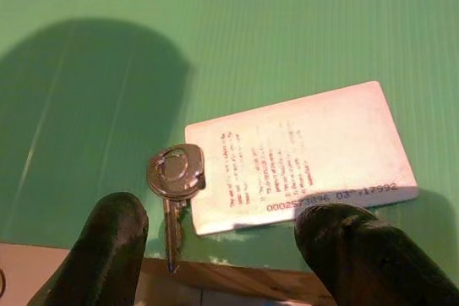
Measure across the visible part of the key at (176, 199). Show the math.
Real size: about 4.8 cm
Endpoints: (174, 146), (179, 249)
Apparent size = sqrt((179 - 174)^2 + (249 - 146)^2) = 103 px
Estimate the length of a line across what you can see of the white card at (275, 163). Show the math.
Real size: about 8.0 cm
Endpoints: (206, 177), (399, 138)
Apparent size = sqrt((399 - 206)^2 + (177 - 138)^2) = 197 px
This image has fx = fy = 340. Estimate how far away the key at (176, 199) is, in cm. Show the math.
Distance from the camera = focal length * real size / apparent size = 340 * 4.8 / 103 = 15.8 cm
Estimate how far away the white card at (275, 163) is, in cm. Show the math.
Distance from the camera = focal length * real size / apparent size = 340 * 8.0 / 197 = 13.8 cm
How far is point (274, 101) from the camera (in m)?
0.161
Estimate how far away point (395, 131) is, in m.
0.137
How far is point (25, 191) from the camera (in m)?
0.181
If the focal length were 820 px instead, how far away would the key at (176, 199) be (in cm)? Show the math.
Distance from the camera = focal length * real size / apparent size = 820 * 4.8 / 103 = 38.2 cm
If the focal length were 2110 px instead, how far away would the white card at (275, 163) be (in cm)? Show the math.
Distance from the camera = focal length * real size / apparent size = 2110 * 8.0 / 197 = 85.7 cm
